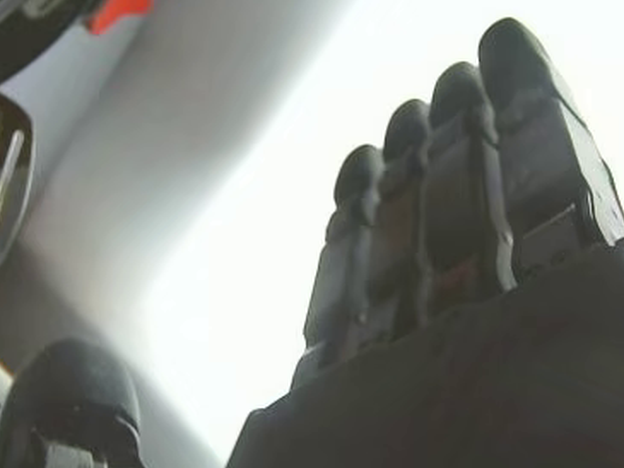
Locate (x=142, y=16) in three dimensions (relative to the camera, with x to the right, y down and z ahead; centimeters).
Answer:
(-11.0, -14.3, 38.3)

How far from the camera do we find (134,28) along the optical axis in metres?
0.384

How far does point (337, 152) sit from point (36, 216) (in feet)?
0.853

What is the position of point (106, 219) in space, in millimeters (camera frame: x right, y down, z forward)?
(-160, -11, 457)

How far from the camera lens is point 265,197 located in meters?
0.414

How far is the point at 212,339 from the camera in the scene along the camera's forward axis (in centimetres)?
47.2

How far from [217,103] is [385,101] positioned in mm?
116

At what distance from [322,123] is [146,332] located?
242mm

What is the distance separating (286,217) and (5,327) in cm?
30.5

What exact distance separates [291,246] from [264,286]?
1.67 inches

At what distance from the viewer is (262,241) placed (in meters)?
0.428

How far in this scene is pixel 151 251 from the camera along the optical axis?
45.9cm

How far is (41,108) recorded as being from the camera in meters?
0.372

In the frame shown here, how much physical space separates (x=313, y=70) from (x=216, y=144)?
0.089m

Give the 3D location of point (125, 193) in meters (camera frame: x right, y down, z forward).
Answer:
(-0.141, -0.030, 0.444)

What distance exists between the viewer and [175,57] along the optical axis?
39.2 cm

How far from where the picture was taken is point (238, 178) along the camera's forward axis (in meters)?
0.414

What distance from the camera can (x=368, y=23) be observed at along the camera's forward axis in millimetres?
352
